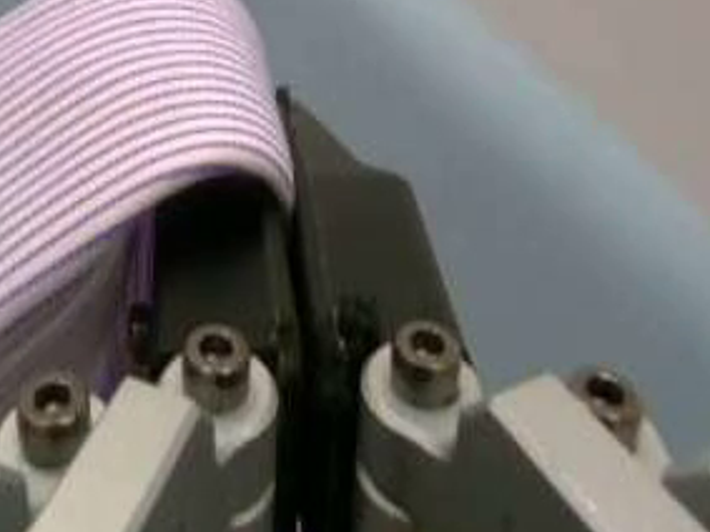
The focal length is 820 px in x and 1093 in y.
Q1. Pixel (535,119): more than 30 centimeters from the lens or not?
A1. Yes.

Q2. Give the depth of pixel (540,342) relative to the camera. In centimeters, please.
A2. 58.4 centimeters.

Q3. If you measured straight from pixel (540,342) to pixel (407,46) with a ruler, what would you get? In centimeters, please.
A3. 17.7 centimeters.

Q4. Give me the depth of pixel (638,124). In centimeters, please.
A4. 62.1 centimeters.

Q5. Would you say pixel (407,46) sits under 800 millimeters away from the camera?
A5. Yes.

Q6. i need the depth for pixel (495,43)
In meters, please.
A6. 0.626 meters.

